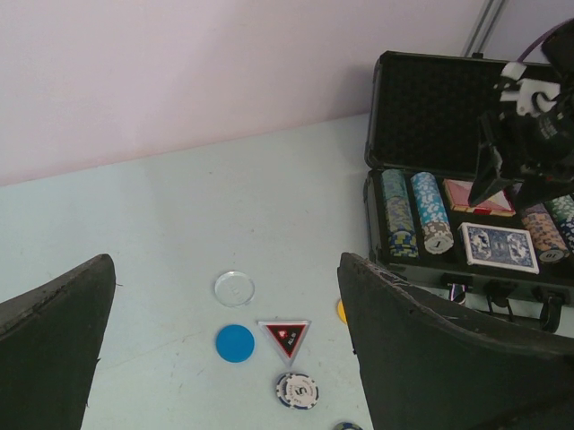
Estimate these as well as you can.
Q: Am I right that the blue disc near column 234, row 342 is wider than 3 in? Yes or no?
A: no
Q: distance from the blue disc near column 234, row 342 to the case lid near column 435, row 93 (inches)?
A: about 21.2 in
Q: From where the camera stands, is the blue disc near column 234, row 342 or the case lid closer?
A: the blue disc
